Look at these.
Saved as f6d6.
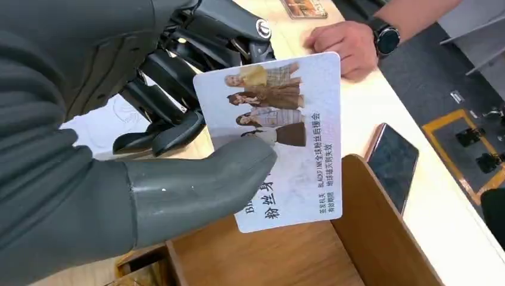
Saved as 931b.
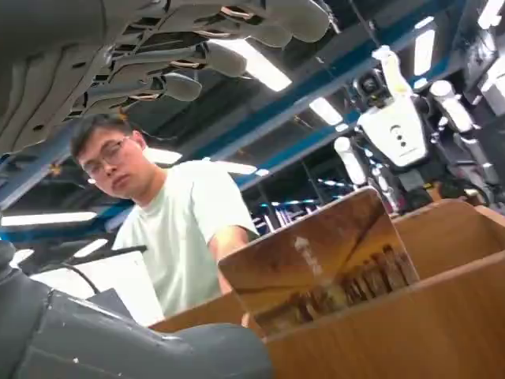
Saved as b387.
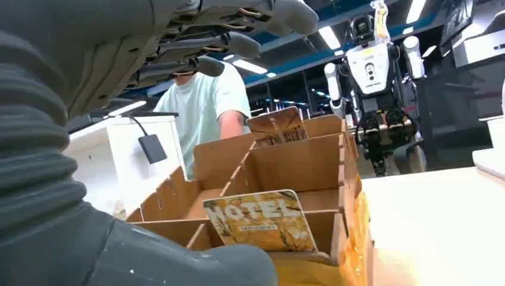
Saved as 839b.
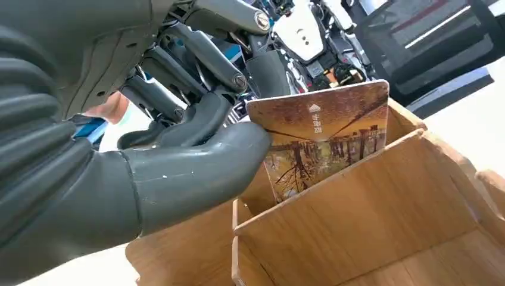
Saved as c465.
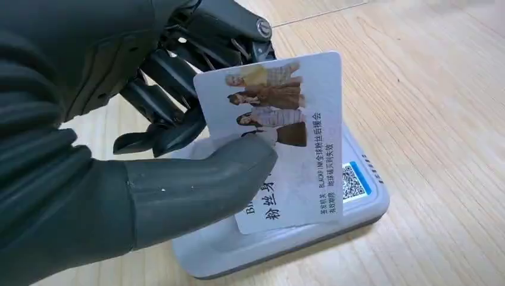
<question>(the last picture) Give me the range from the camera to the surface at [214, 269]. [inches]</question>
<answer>5.7</answer>
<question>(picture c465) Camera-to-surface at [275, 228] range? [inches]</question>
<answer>6.0</answer>
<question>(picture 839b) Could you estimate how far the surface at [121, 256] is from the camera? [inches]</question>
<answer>21.7</answer>
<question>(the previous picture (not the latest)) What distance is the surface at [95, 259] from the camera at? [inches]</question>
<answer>19.9</answer>
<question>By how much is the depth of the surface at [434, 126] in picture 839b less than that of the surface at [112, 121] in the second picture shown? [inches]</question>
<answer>17.2</answer>
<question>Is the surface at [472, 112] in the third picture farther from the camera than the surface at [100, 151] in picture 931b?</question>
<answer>Yes.</answer>
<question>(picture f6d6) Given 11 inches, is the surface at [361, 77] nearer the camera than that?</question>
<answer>No.</answer>
